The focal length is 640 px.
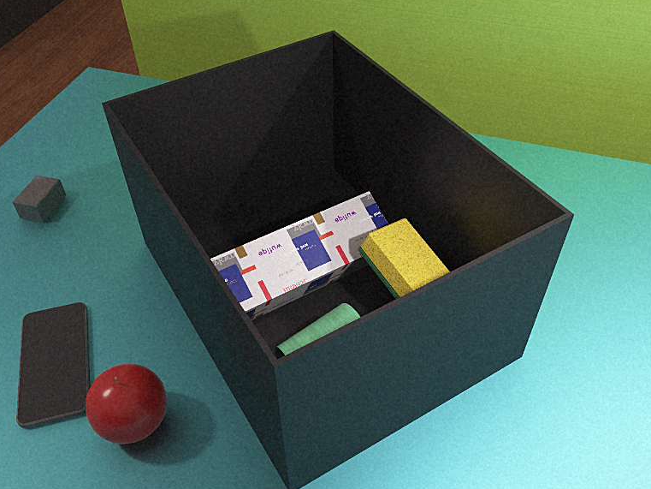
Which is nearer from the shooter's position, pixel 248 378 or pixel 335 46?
pixel 248 378

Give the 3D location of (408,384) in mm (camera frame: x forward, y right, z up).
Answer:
(601, 78, -132)

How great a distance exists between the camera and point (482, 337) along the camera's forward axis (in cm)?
62.6

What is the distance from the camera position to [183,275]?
2.186ft

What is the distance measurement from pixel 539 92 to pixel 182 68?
2.308 ft

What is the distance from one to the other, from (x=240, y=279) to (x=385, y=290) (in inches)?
7.45

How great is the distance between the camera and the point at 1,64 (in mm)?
2525

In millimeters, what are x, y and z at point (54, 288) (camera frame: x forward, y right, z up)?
(801, -342, -55)

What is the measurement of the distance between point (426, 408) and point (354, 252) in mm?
194

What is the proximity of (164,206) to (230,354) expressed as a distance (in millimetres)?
153

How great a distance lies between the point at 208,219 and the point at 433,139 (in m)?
0.344

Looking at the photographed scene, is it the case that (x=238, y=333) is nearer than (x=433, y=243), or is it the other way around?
(x=238, y=333)

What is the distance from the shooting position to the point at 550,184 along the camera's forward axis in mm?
927

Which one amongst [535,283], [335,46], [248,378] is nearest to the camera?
[248,378]

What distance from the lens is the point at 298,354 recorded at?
0.465 meters

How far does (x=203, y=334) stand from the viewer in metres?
0.710

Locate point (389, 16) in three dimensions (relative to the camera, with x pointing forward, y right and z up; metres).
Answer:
(1.096, 0.110, 0.390)

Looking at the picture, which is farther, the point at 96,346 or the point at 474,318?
the point at 96,346

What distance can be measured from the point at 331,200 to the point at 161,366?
33.5 centimetres

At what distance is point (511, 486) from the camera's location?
61.8 centimetres

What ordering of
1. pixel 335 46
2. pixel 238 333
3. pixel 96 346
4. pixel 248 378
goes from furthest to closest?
pixel 335 46, pixel 96 346, pixel 248 378, pixel 238 333

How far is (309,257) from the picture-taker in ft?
2.391

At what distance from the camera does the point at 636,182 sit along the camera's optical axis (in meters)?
0.927
